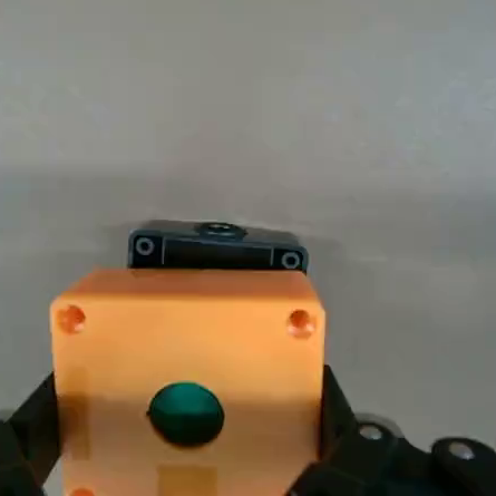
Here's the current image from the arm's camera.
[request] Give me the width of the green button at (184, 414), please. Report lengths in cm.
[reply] 2.0
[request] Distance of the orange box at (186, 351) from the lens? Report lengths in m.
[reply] 0.119
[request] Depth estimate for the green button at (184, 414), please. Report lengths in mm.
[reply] 121
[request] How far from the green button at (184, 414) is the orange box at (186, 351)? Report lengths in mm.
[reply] 19
